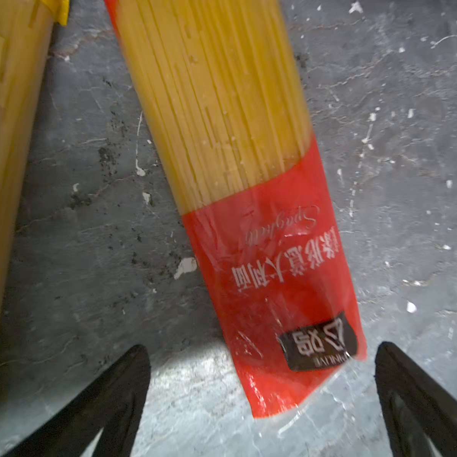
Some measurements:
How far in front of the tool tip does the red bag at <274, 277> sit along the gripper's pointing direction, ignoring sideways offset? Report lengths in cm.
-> 3 cm
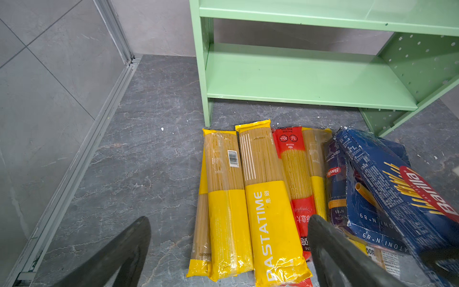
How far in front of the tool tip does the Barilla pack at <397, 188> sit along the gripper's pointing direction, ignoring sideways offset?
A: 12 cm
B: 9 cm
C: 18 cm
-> A
